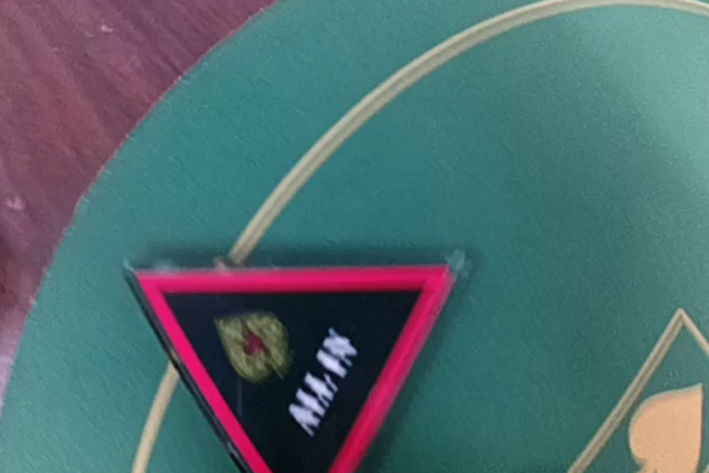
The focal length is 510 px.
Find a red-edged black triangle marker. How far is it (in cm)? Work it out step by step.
Location: (298, 366)
Edges: (127, 278), (385, 415)
Apparent size = √((385 − 127)² + (415 − 278)²) = 292 px
True size ≈ 5.6 cm
Distance from the camera = focal length × true size ÷ apparent size = 510 × 5.6 ÷ 292 = 9.8 cm
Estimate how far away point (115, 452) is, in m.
0.09
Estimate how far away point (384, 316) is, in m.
0.10
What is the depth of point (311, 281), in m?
0.09
